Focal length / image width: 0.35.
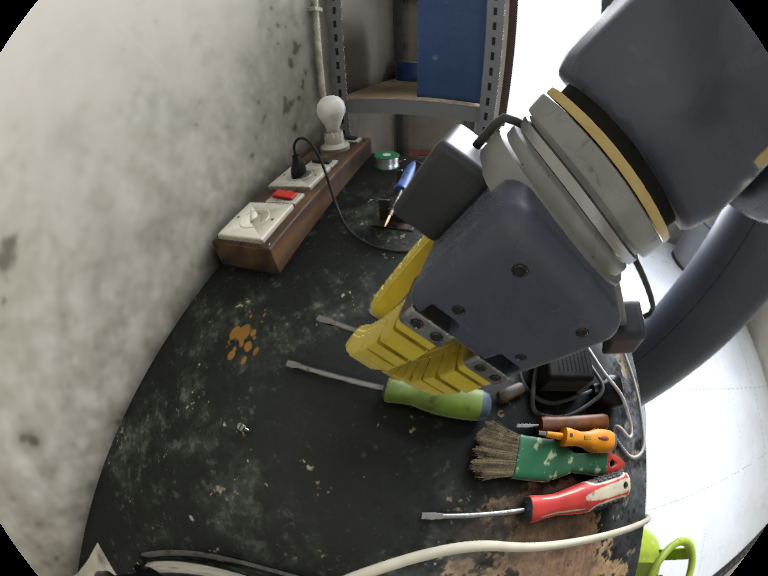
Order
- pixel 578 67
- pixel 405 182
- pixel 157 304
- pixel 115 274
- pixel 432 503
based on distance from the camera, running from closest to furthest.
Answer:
pixel 578 67
pixel 432 503
pixel 115 274
pixel 157 304
pixel 405 182

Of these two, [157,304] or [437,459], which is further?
[157,304]

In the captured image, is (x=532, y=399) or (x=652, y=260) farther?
(x=652, y=260)

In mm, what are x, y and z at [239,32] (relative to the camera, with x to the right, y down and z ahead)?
(-215, -381, 233)

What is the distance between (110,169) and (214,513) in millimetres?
344

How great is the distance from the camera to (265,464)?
0.612 ft

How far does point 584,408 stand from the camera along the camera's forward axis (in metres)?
0.198

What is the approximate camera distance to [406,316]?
3.44 inches

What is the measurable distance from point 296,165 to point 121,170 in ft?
0.910

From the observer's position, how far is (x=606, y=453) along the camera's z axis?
16.1 centimetres

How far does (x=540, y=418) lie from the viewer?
0.197 metres

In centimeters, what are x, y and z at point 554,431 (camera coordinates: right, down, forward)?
(15.2, 12.8, 18.5)

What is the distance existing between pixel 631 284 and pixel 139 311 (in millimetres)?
1563

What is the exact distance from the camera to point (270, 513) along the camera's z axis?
15.7cm

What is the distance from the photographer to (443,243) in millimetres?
86

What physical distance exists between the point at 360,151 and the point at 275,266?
348mm

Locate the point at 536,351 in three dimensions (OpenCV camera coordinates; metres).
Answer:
(0.048, 0.020, 0.074)

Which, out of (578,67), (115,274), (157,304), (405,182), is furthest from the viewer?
(405,182)

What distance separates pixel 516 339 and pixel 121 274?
352 mm

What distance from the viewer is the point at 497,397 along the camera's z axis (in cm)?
22.3

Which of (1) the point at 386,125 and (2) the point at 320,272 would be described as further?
(1) the point at 386,125

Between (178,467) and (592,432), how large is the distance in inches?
15.53

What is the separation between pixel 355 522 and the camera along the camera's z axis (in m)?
0.157
